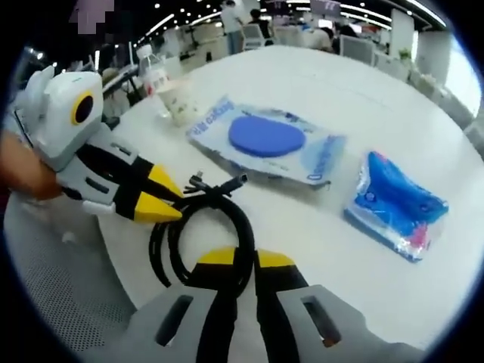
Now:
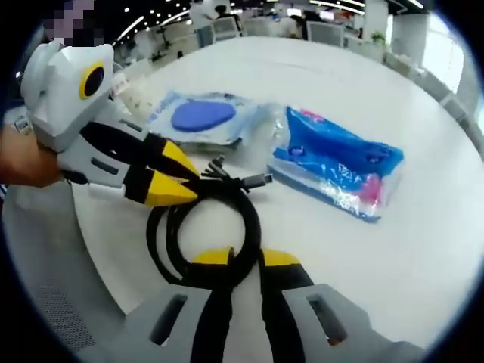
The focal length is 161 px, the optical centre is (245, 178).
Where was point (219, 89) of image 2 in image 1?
[273, 105]
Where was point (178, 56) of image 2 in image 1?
[207, 58]
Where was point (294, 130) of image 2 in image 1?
[373, 176]
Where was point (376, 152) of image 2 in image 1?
[430, 203]
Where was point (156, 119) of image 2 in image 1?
[206, 130]
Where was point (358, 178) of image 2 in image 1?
[411, 224]
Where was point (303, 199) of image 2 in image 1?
[371, 244]
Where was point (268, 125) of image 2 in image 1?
[338, 160]
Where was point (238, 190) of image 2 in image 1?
moved
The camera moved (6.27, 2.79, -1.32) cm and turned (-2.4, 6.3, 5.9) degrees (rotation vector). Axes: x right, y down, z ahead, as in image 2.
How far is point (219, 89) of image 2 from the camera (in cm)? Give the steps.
In image 1: (273, 105)
Lens distortion: too large to triangulate
Depth ≈ 27.7 cm
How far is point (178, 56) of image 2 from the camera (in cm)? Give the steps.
In image 1: (207, 58)
Lens distortion: too large to triangulate
Depth ≈ 331.9 cm
